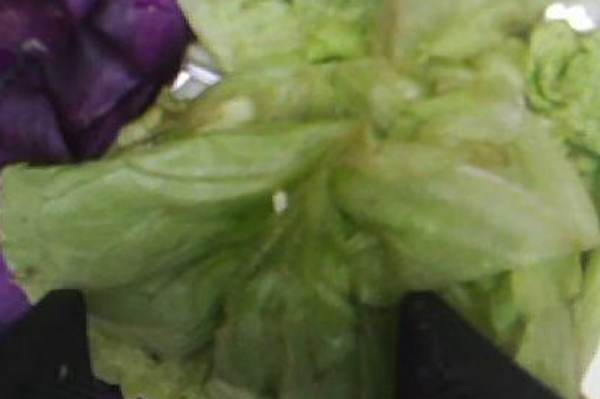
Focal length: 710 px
Which way and how far, horizontally and vertically, to line the fingers up with the lettuce located at (359, 202), in m?
Answer:
right 0.018 m, then up 0.026 m
Please tell me the depth of the lettuce located at (359, 202) as seen from the camera. (Unit: m)
Answer:
approx. 0.112 m
